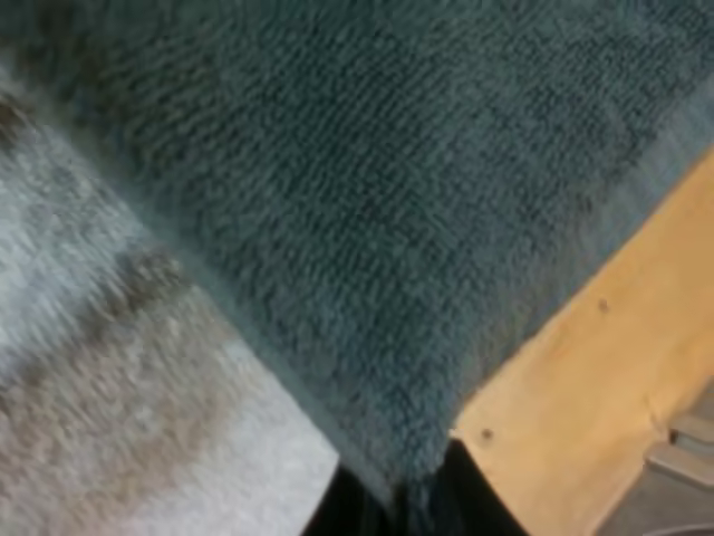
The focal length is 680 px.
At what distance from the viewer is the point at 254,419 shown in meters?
0.179

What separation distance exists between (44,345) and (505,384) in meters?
0.140

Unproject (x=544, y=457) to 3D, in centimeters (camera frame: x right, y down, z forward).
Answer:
(6.3, 6.4, 24.6)

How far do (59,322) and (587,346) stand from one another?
17.5 centimetres

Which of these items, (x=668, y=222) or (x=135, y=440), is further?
(x=668, y=222)

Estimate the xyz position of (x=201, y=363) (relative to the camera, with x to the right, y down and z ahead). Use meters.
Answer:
(-0.042, 0.020, 0.166)

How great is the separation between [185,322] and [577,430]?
0.513 feet

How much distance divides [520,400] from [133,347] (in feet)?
0.433

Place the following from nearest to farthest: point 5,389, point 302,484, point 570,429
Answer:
point 5,389 < point 302,484 < point 570,429

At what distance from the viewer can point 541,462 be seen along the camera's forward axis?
24.6 cm

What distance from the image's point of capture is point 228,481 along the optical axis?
7.02 inches

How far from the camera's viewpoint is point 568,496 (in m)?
0.259

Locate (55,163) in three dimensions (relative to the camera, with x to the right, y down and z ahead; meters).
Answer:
(-0.064, -0.023, 0.138)

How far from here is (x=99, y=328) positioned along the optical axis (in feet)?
0.496

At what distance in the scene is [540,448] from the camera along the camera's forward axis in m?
0.244

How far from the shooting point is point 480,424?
0.674 ft

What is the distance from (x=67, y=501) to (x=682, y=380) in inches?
9.21

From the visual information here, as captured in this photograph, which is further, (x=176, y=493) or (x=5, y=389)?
(x=176, y=493)

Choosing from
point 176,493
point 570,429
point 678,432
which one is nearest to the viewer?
point 176,493

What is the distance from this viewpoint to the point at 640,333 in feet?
0.852

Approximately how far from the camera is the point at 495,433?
22.4 cm

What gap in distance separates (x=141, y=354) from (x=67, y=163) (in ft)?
0.150

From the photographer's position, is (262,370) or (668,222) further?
(668,222)
